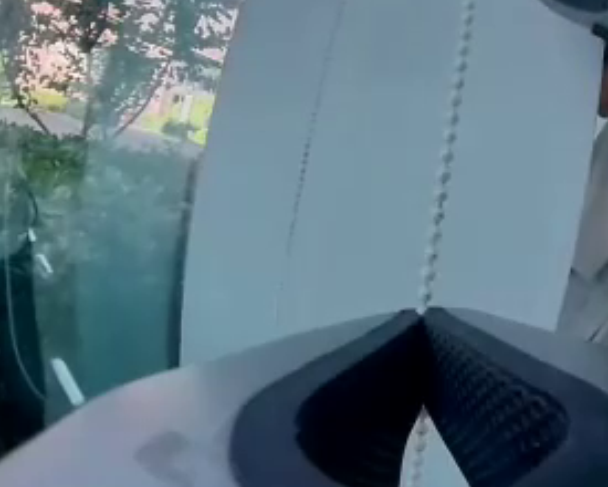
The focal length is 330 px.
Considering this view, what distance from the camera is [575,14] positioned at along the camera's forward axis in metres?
0.097

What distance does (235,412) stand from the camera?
0.070m

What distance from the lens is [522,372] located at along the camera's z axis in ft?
0.213

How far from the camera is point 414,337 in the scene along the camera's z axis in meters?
0.102

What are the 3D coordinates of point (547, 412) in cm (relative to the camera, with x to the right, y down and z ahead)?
(4.5, 3.8, 5.6)

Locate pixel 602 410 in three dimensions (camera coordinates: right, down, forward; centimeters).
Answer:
(5.1, 3.6, 4.6)

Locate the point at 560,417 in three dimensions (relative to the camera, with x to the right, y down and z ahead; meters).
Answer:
(0.046, 0.038, 0.052)

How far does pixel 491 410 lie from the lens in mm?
74

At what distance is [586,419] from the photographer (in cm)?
4.7

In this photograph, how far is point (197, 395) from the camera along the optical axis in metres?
0.077

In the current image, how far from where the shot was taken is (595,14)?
8.8 cm

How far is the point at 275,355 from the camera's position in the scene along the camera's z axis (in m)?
0.090
